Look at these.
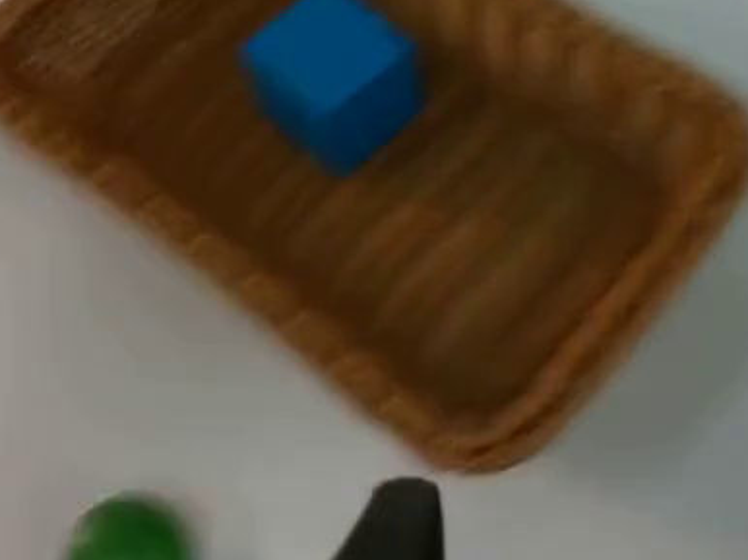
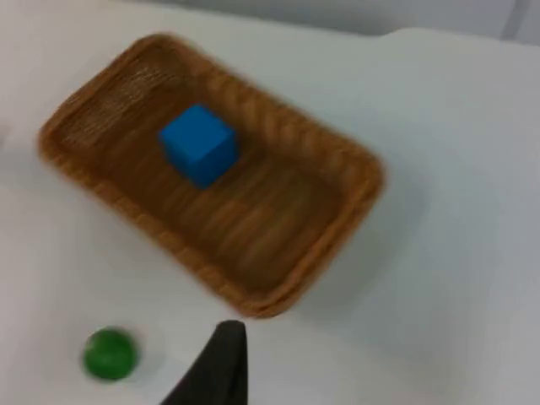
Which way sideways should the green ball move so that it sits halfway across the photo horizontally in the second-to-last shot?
right

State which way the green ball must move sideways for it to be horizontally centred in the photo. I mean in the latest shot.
right

